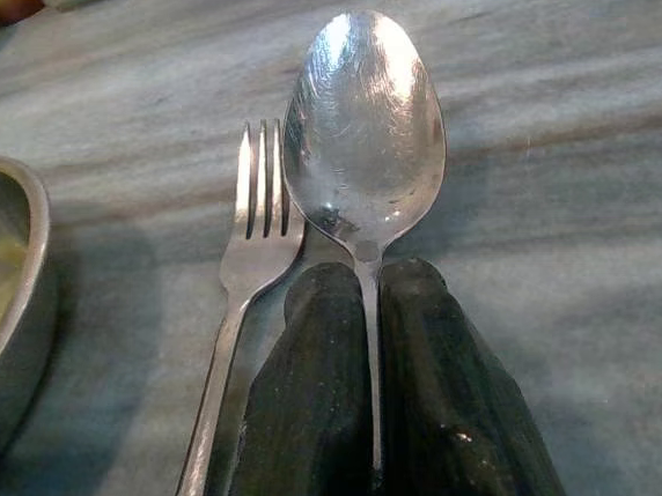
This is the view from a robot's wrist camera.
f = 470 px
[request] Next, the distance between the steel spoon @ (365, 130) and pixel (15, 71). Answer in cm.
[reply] About 26.2 centimetres
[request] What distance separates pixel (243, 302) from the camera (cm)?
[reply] About 11.5 centimetres
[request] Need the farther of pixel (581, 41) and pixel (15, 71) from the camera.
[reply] Pixel (15, 71)
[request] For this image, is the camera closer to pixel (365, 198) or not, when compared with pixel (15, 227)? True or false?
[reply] True
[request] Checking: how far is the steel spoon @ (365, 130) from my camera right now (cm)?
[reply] About 12.6 centimetres
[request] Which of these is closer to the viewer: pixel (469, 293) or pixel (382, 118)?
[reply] Pixel (469, 293)
